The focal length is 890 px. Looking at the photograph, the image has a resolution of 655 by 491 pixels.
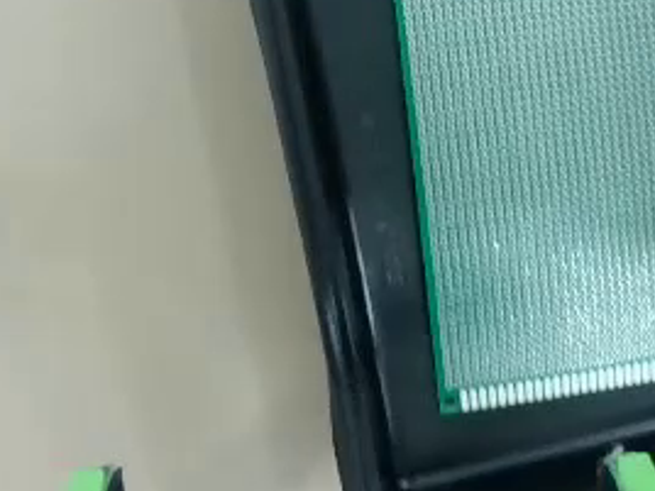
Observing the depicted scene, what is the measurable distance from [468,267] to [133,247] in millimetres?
87

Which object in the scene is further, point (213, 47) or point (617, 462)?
point (213, 47)

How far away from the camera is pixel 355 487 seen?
20.1 cm

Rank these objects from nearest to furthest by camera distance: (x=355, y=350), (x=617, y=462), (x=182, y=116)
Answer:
(x=617, y=462)
(x=355, y=350)
(x=182, y=116)

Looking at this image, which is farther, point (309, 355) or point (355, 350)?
point (309, 355)

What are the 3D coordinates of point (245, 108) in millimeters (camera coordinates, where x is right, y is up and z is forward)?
(-21, 34, 218)

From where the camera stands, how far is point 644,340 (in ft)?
0.750

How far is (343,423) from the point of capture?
0.198 metres

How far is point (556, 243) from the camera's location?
0.732 feet

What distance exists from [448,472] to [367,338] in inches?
1.81

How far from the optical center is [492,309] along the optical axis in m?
0.226

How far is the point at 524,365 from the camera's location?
9.01 inches

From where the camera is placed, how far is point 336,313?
0.192m

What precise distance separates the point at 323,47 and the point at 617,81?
7.6 centimetres

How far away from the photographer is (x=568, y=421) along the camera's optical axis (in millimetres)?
231

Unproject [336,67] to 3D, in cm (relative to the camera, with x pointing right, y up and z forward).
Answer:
(0.2, 4.4, 21.3)

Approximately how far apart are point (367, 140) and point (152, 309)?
0.234ft

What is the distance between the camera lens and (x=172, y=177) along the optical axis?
0.221 m

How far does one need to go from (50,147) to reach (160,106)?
0.103ft

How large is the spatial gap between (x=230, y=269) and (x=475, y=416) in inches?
2.98

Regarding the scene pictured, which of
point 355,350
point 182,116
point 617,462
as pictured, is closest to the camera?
point 617,462

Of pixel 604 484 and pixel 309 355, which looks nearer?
pixel 604 484

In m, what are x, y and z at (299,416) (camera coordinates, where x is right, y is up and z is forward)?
(-0.008, -0.046, 0.233)
